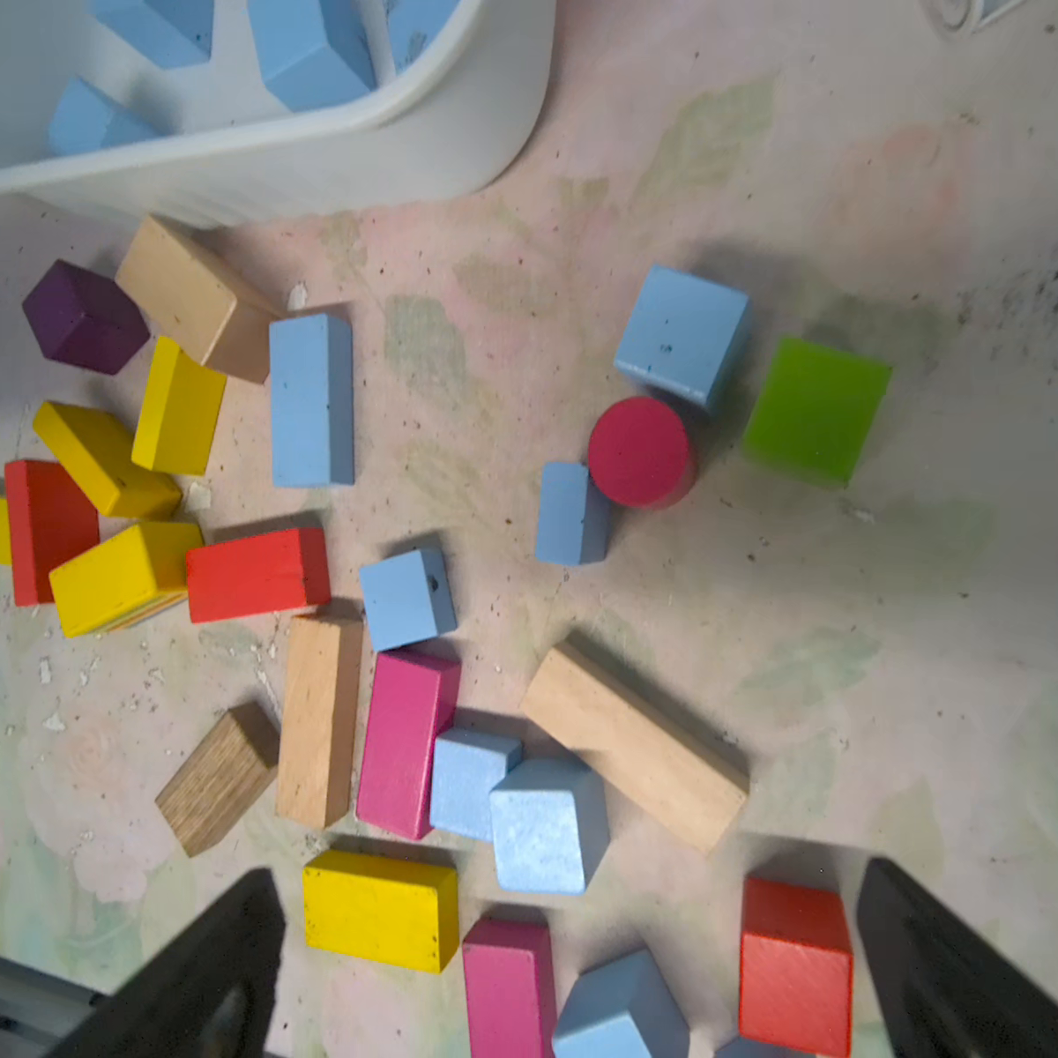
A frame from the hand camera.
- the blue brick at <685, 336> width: 3 cm
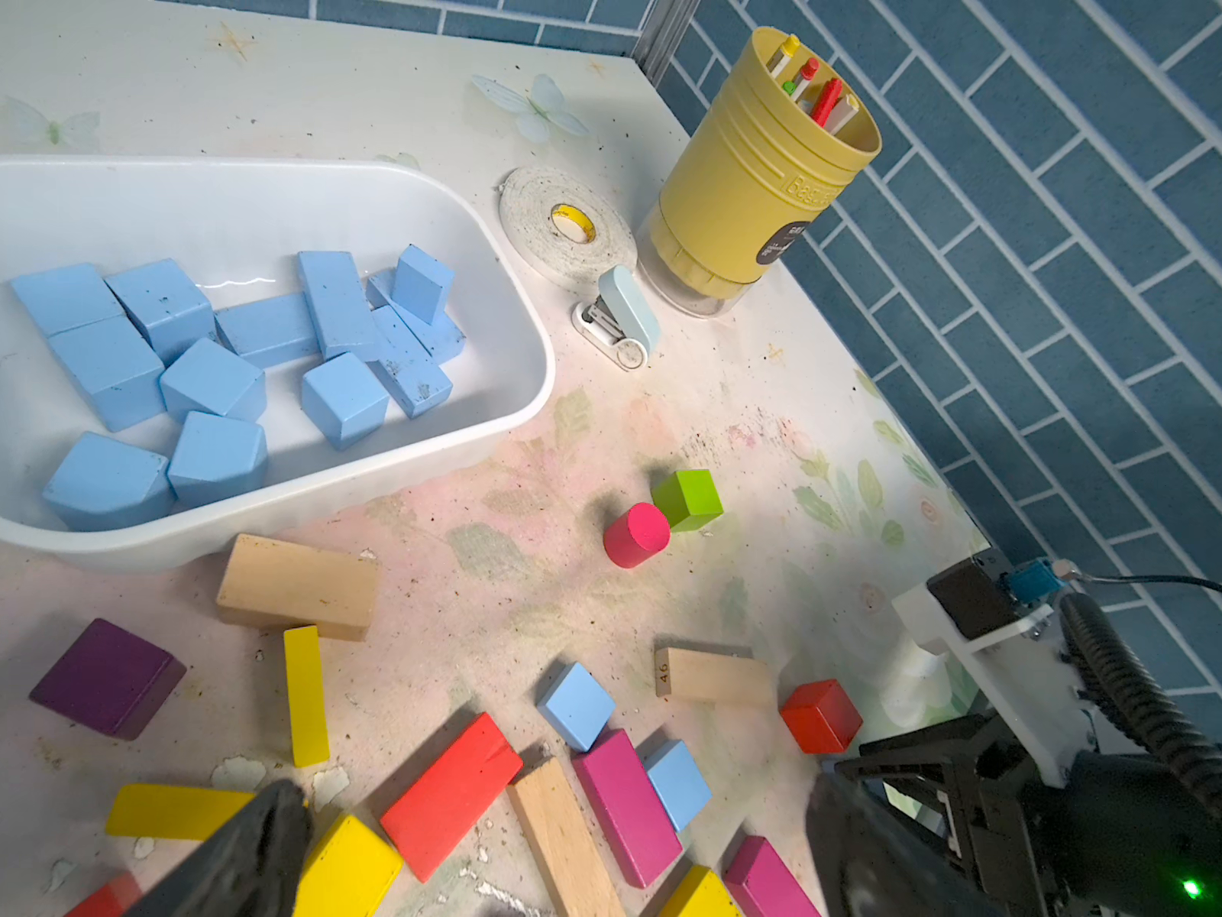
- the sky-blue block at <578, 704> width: 3 cm
